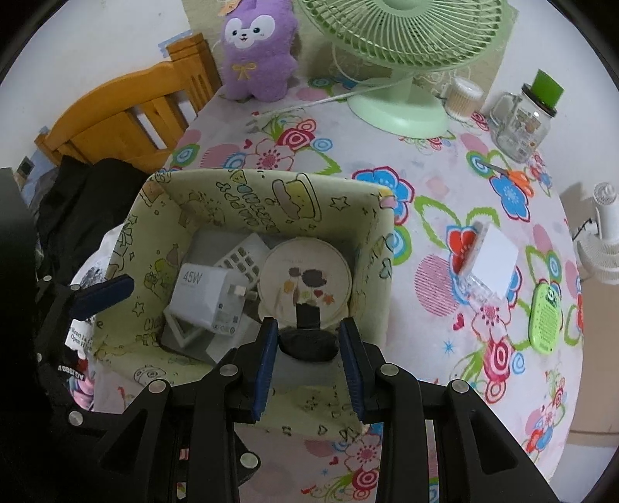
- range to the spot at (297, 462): 17cm.
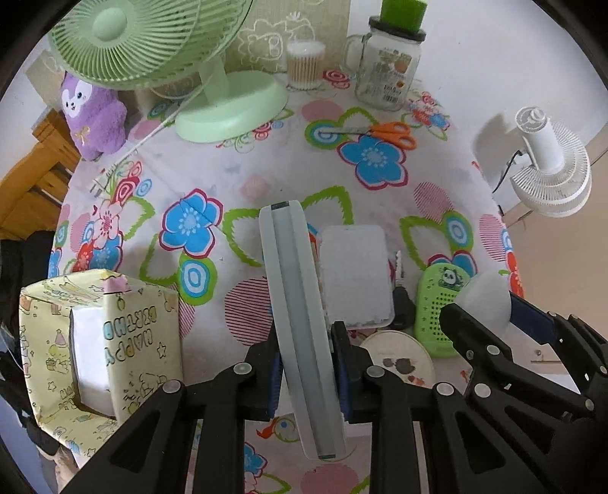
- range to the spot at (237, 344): 19cm.
